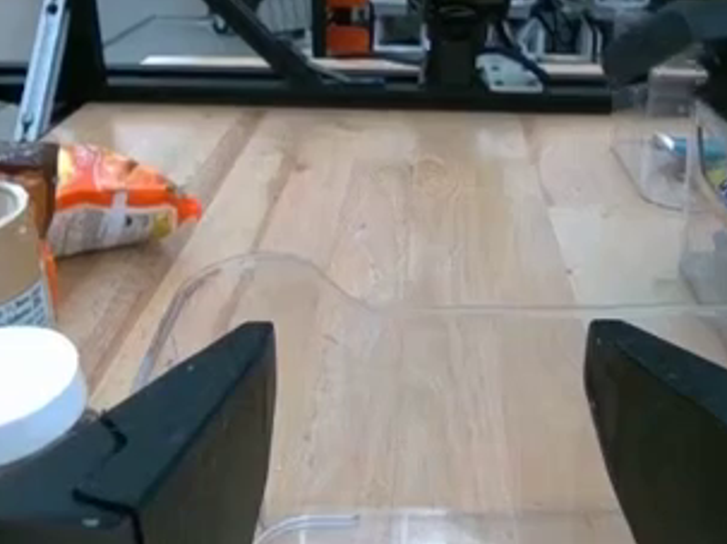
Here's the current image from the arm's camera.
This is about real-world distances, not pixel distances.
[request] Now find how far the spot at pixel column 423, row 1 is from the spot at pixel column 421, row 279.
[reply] 34.4 cm
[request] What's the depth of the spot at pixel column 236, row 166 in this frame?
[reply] 61.3 cm
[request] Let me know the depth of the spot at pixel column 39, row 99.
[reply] 67.9 cm
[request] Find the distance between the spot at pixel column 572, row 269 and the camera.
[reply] 47.1 cm
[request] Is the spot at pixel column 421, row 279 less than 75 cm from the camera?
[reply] yep
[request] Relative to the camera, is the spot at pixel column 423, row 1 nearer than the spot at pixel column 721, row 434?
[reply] nope
